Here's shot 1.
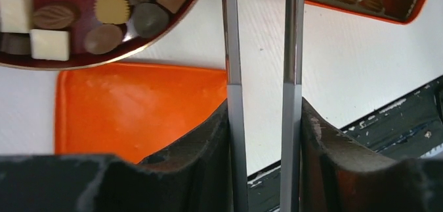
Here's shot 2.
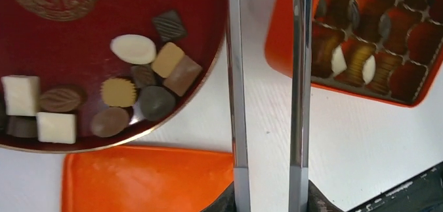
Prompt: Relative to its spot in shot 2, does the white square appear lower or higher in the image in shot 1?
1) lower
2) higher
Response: 2

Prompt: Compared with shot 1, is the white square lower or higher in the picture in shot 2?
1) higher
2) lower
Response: 2

